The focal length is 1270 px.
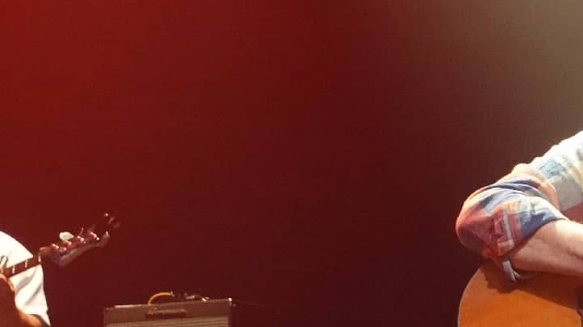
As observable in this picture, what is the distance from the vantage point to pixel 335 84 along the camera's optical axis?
5597 mm

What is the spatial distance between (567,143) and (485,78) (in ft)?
8.81

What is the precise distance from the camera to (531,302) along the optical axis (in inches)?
102

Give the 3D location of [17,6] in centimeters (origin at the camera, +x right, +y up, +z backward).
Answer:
(-126, 72, -605)

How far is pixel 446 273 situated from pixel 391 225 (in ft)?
1.07

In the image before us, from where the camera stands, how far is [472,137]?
530 centimetres

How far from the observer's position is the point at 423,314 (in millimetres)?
5501

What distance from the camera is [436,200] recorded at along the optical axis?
5.44 m

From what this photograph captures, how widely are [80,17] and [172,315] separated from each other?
1.78 meters

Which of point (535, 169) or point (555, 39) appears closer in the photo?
point (535, 169)

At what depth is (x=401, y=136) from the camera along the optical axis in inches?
216

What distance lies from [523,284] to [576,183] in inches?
9.6

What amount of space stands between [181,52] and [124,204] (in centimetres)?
76

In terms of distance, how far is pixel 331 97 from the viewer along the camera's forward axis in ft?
18.4

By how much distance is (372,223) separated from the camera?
560 cm

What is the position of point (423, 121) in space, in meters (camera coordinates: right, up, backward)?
(0.57, 0.18, -5.43)

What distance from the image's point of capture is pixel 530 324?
257 centimetres

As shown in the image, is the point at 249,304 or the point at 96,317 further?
the point at 96,317

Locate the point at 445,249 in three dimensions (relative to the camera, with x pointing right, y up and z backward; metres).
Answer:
(0.67, -0.37, -5.45)

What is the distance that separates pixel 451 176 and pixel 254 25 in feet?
3.70

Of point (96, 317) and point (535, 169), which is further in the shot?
point (96, 317)

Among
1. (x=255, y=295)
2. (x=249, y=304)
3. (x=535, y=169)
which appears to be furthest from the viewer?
(x=255, y=295)

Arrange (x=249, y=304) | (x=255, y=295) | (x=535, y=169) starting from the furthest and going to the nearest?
(x=255, y=295)
(x=249, y=304)
(x=535, y=169)
